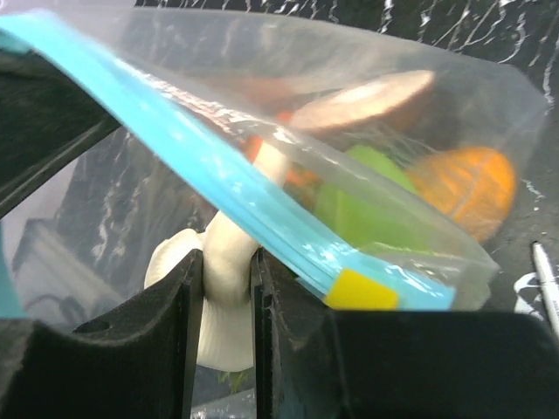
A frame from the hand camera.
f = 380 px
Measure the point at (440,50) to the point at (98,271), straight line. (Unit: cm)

Estimated: 47 cm.

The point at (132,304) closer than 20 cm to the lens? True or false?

true

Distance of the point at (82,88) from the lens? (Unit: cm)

It's 10 cm away.

